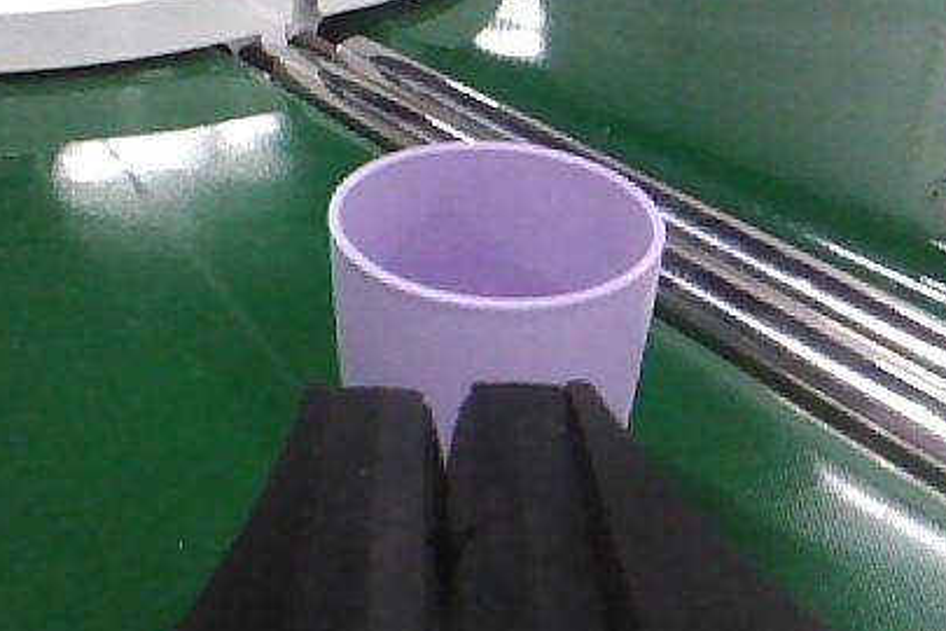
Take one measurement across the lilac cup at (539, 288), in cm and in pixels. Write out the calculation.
Actual span ≈ 7.1 cm
Edge pixels: (337, 306), (658, 279)
Apparent span = √((658 − 337)² + (306 − 279)²) = 322 px
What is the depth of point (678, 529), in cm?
9.0
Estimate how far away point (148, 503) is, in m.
0.324
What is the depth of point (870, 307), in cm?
42.3
